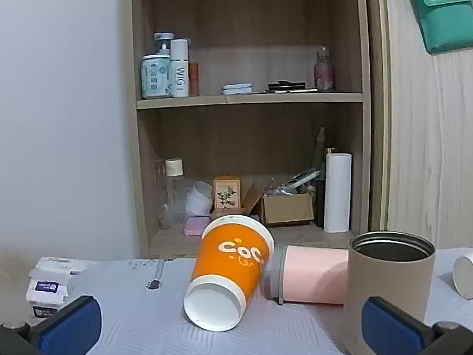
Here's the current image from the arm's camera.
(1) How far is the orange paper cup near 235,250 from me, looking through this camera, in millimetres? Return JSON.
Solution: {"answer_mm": 447}
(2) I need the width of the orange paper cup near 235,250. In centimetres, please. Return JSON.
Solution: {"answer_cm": 7.0}
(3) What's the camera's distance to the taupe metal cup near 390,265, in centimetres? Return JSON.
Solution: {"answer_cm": 30.3}
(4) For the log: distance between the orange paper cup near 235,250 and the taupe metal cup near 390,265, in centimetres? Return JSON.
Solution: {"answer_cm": 18.7}
